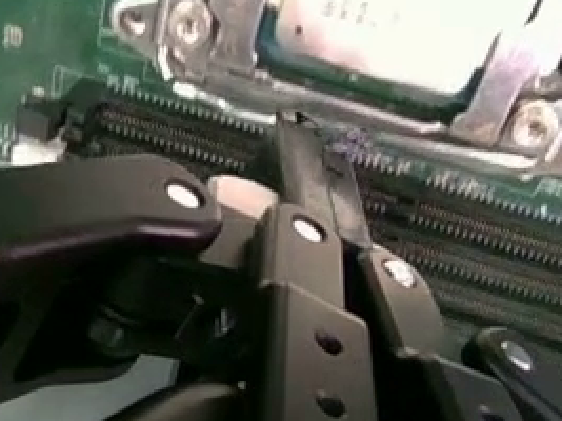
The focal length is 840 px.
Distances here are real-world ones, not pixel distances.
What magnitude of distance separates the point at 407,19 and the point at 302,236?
5.6 cm

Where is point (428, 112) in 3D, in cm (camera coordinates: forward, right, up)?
(16.7, 2.9, 1.9)

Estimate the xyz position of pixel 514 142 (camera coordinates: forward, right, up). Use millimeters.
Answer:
(166, 46, 13)

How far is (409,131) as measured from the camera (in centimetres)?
16.9

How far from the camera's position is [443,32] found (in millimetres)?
154

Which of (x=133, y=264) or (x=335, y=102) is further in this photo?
(x=335, y=102)

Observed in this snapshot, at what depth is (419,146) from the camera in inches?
6.87

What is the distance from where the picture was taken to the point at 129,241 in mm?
100

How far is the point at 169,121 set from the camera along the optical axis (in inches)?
7.00

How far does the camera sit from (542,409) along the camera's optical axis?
0.358ft

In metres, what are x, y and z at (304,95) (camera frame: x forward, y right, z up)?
(0.168, 0.004, 0.023)

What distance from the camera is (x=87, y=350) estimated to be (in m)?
0.105

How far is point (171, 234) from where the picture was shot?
0.340ft

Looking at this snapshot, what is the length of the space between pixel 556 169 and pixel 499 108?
2.1 centimetres

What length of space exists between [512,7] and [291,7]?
0.129 feet

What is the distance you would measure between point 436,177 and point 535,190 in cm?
2.0

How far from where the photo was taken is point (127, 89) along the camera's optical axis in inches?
6.99

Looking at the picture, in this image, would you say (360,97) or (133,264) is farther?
(360,97)

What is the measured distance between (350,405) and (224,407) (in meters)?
0.013
